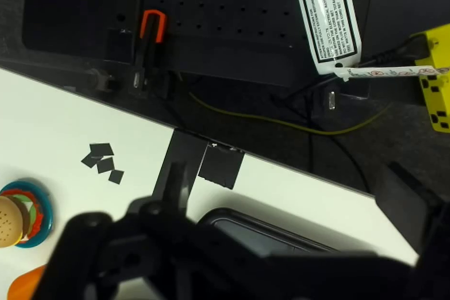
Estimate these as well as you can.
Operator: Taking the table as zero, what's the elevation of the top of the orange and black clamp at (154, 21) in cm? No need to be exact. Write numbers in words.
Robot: five centimetres
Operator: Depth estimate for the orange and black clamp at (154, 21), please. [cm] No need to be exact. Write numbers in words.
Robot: forty-three centimetres
